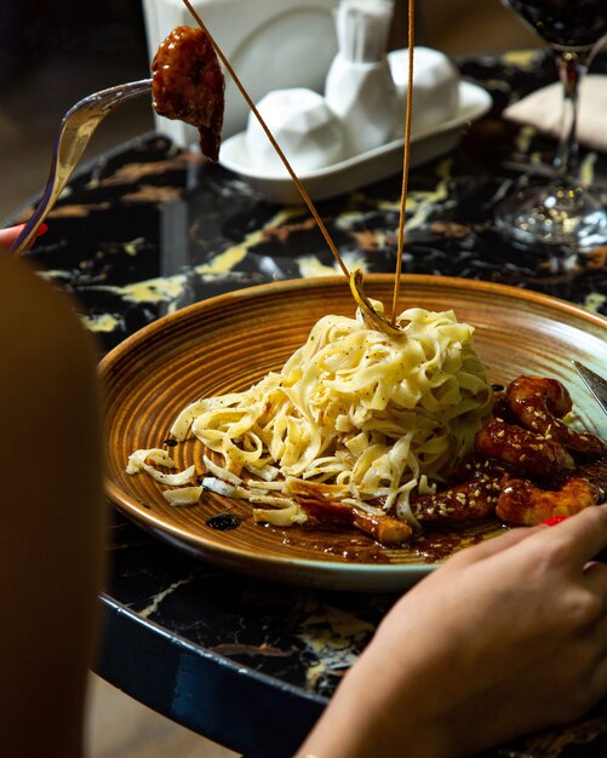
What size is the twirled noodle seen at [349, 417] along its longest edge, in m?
0.171 meters
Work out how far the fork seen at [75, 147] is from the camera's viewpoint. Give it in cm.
85.5 centimeters
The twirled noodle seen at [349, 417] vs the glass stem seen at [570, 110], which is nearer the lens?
the twirled noodle
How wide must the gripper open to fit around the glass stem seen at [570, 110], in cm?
1.0 centimeters
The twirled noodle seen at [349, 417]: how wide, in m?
0.099 meters
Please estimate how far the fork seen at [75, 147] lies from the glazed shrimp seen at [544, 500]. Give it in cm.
29.9 centimeters
